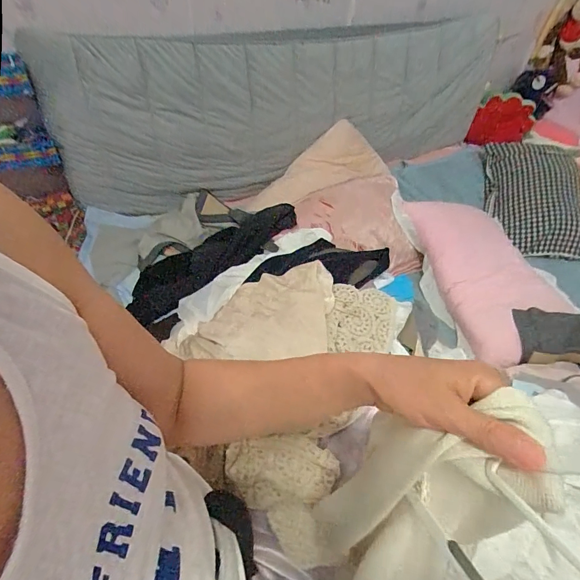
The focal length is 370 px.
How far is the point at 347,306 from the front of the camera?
2.635 feet

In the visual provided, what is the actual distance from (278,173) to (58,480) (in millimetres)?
1414

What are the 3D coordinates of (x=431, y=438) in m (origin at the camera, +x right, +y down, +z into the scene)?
(0.101, 0.106, 0.264)

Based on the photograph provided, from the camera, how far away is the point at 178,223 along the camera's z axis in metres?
1.219

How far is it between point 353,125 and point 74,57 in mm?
970

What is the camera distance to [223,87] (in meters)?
1.220

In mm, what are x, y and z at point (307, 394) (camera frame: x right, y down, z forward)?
(15, 90, 317)

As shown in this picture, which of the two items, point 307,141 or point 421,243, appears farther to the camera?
point 307,141

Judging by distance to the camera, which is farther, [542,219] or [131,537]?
[542,219]

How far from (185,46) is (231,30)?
0.554ft

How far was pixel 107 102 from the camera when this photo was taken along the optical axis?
106.4 centimetres

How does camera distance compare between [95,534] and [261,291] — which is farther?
[261,291]

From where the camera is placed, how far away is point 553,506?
0.696 feet

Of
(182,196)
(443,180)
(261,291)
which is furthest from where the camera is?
(443,180)

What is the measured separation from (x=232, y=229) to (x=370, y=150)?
0.704m

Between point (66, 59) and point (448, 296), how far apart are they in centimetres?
128.1

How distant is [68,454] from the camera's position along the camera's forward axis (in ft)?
0.667

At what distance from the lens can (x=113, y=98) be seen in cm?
106.2

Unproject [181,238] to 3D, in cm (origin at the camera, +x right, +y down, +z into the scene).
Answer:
(-35.3, -16.8, 120.2)

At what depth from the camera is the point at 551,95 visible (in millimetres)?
1962

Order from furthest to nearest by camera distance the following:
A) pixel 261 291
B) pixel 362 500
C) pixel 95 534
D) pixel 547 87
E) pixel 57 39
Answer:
pixel 547 87 → pixel 57 39 → pixel 261 291 → pixel 362 500 → pixel 95 534

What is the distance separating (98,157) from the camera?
113.7 cm
